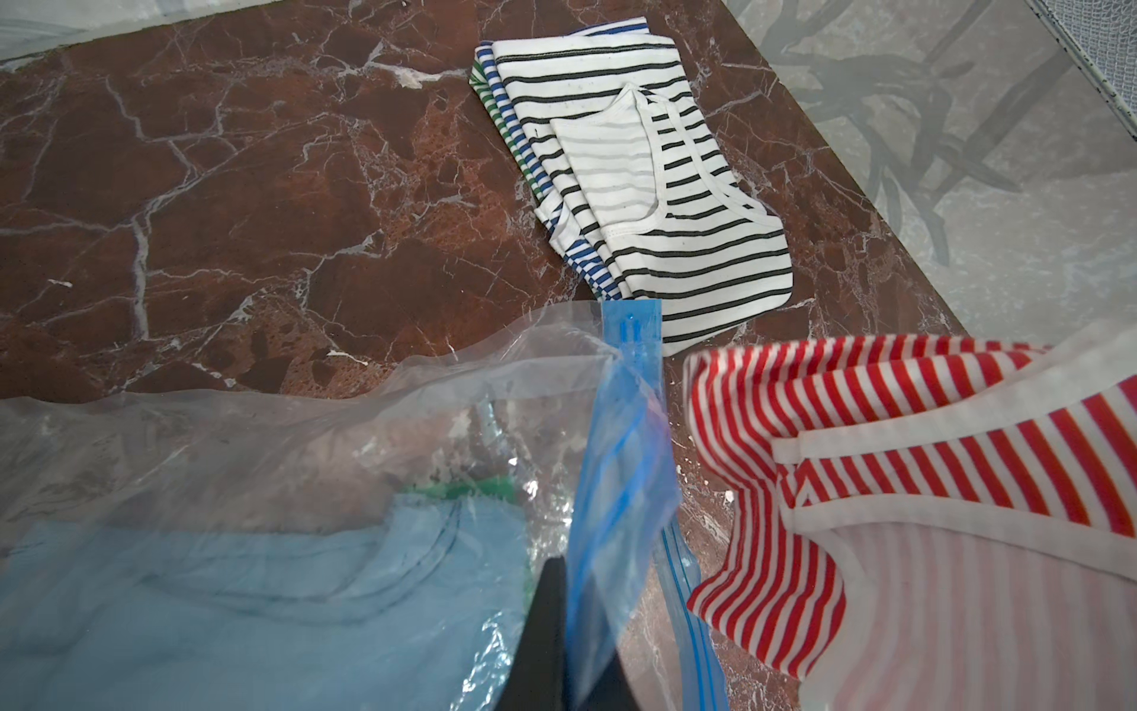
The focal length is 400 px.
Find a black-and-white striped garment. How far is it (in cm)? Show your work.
Location: (696, 243)
Endpoints: (624, 88), (732, 325)
Span in pixels = sqrt((732 - 624)**2 + (325 - 88)**2) = 260 px
Actual span ~ 24.3 cm
Distance = focal length * actual span / span in pixels = 400 * 24.3 / 260 = 37.4 cm
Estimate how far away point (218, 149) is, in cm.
29.4
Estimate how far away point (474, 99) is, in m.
0.370
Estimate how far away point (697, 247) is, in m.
0.376
